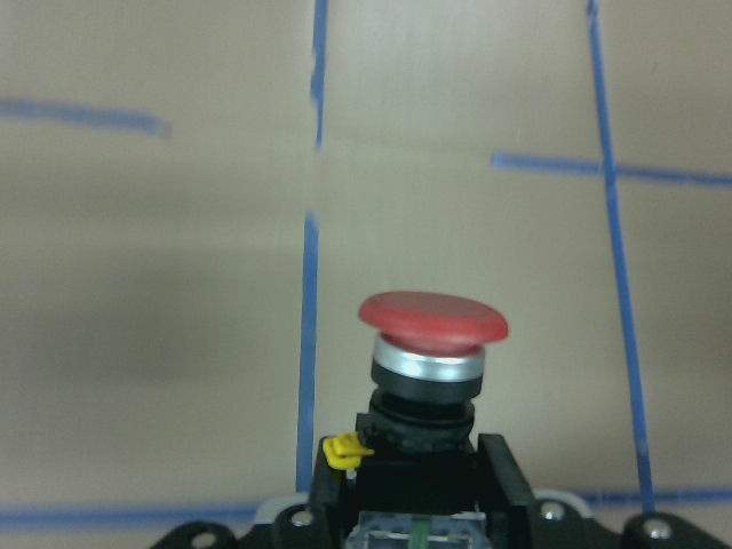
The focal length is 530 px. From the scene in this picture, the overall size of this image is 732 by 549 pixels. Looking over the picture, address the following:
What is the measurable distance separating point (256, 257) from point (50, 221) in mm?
142

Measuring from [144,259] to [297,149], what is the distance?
0.141 m

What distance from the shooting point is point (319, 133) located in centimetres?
42.5

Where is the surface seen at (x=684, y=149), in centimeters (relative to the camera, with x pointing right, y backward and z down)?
(29.0, -48.7, -11.7)

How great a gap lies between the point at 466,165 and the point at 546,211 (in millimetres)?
76

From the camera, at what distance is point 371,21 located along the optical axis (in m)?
0.469

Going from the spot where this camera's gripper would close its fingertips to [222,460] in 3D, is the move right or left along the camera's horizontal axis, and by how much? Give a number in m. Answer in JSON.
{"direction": "left", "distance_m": 0.106}

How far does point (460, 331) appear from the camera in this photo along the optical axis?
0.130m

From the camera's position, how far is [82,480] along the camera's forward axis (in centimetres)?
32.0

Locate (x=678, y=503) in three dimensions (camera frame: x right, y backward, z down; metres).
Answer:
(0.222, -0.379, 0.163)

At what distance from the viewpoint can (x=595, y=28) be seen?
51.4cm

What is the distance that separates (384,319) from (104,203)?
12.39 inches

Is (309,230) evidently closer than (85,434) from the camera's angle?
No

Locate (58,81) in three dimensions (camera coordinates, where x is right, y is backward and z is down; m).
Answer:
(-0.235, -0.400, -0.147)

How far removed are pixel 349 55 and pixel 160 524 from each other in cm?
38.0

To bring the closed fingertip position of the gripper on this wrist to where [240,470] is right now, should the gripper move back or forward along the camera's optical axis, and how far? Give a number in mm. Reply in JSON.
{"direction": "forward", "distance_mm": 177}

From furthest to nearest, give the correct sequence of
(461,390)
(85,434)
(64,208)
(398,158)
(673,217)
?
(673,217)
(398,158)
(64,208)
(85,434)
(461,390)

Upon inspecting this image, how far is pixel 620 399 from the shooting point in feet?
1.302

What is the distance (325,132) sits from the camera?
42.6 centimetres

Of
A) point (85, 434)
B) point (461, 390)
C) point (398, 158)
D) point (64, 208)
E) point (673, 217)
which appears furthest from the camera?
point (673, 217)

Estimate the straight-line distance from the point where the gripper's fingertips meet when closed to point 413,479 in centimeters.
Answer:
3.1

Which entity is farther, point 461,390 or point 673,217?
point 673,217

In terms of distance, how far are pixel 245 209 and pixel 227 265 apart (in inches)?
1.80

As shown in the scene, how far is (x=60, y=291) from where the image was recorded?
353mm

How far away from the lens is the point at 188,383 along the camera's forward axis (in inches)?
13.72

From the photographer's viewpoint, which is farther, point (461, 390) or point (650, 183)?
point (650, 183)

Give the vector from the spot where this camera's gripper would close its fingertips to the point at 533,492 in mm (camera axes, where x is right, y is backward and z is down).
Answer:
(25, 39, -8)
